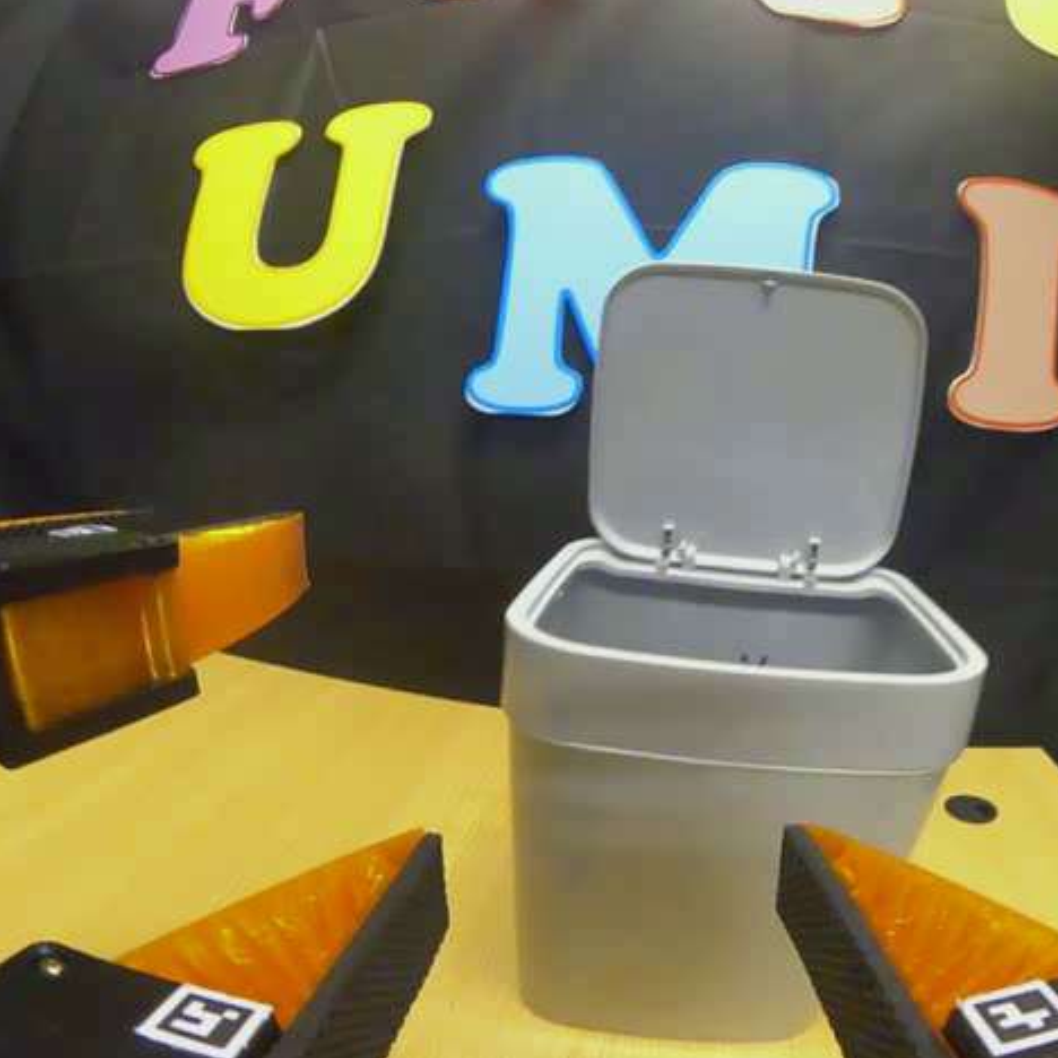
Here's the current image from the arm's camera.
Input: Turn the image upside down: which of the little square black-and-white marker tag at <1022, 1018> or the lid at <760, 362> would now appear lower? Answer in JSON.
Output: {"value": "the lid"}
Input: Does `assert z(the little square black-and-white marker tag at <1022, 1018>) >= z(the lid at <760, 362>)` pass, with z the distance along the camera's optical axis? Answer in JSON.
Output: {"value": "no"}
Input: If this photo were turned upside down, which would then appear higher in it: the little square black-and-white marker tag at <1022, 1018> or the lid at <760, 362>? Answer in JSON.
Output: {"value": "the little square black-and-white marker tag"}
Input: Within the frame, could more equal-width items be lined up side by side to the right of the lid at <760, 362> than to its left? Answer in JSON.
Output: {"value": "no"}
